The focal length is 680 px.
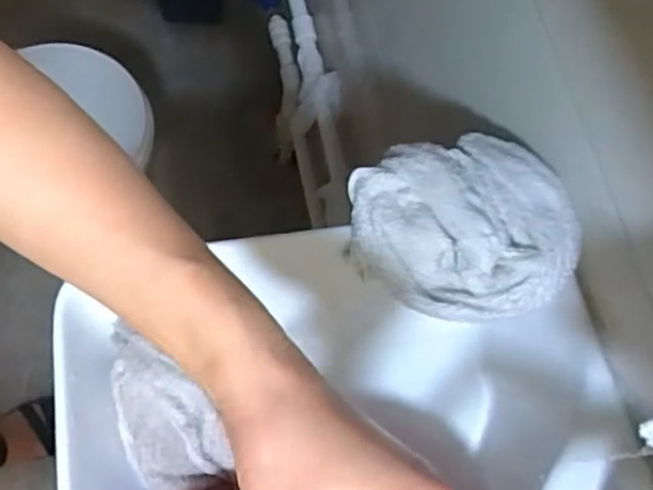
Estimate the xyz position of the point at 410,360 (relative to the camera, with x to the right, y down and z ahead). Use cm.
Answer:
(7.0, 9.8, 60.1)

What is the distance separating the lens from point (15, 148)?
280mm

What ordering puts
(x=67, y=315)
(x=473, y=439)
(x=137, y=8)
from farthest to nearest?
(x=137, y=8), (x=473, y=439), (x=67, y=315)

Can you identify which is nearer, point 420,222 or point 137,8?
point 420,222

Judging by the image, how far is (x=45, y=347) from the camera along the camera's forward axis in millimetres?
1227

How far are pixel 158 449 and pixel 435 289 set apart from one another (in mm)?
224

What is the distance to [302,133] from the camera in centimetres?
109.3

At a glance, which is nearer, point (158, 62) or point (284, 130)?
point (284, 130)

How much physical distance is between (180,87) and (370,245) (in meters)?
1.162

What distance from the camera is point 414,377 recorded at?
0.602m

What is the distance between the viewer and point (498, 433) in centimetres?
54.6

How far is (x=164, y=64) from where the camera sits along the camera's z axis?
152.1cm

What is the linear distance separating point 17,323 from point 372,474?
1141 mm

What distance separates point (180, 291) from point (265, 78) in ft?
4.015

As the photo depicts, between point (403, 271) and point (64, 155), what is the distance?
0.275 metres

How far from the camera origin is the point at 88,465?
1.461 ft

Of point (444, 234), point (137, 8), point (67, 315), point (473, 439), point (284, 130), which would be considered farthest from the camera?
point (137, 8)

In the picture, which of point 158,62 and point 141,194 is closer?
point 141,194

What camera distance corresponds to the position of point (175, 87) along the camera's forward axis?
1.536m

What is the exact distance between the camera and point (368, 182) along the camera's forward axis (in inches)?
19.76

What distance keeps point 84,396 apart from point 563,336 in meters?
0.344

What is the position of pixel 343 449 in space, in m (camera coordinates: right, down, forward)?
(0.006, 0.077, 0.265)

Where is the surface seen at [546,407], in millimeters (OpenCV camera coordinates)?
(153, 114, 514)
